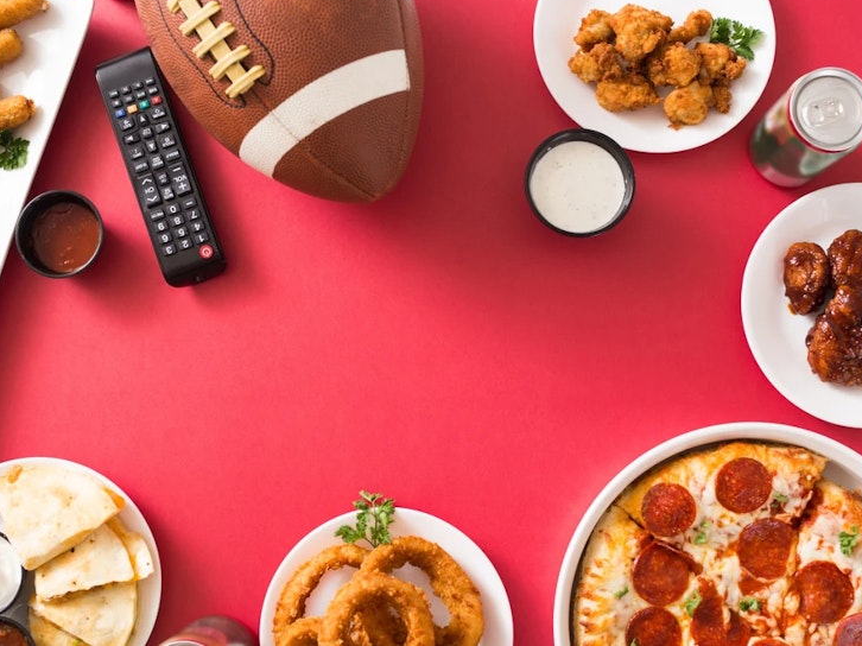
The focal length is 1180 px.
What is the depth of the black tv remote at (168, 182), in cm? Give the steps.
Edges: (121, 56), (199, 282)
Physical size: about 16.8 cm
Apparent size = sqrt((199 - 121)^2 + (282 - 56)^2) = 239 px
Depth = focal length * physical size / apparent size = 1180 * 16.8 / 239 = 82.9 cm
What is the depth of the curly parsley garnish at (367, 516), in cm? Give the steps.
Edges: (336, 530), (390, 540)
Physical size: about 3.8 cm
Apparent size = sqrt((390 - 336)^2 + (540 - 530)^2) = 55 px
Depth = focal length * physical size / apparent size = 1180 * 3.8 / 55 = 81.5 cm
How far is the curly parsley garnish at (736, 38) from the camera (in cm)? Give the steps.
Edges: (711, 25), (757, 45)
Physical size: about 3.5 cm
Apparent size = sqrt((757 - 711)^2 + (45 - 25)^2) = 50 px
Depth = focal length * physical size / apparent size = 1180 * 3.5 / 50 = 82.6 cm
